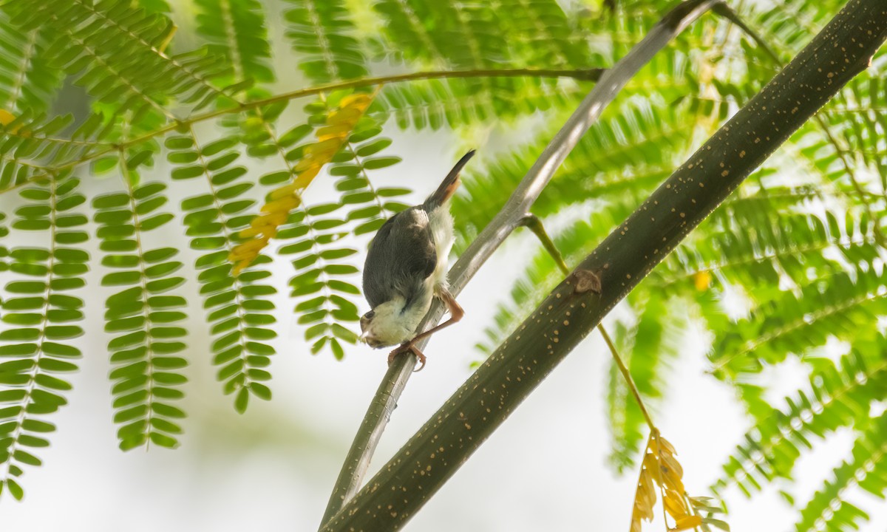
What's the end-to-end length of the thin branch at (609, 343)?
88 millimetres
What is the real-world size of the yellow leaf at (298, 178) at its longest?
80 millimetres
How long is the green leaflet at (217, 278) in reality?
106 millimetres
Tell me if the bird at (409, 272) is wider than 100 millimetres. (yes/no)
no
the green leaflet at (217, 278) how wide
26 millimetres
